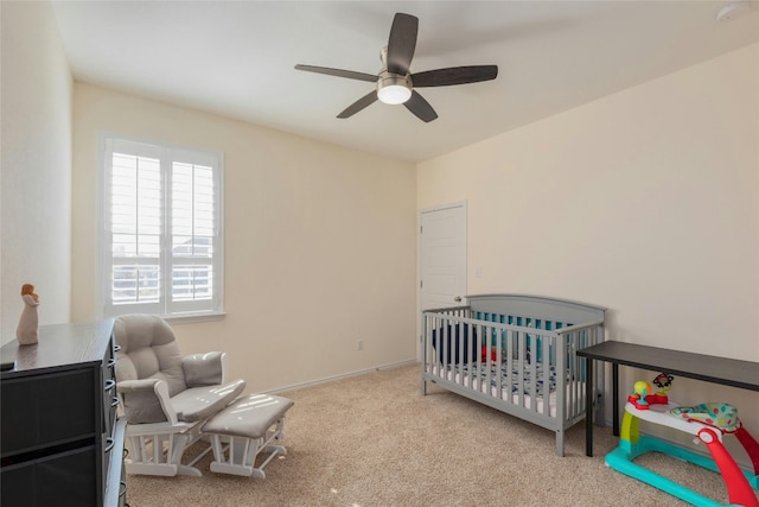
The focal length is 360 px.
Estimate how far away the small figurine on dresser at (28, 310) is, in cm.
111.5
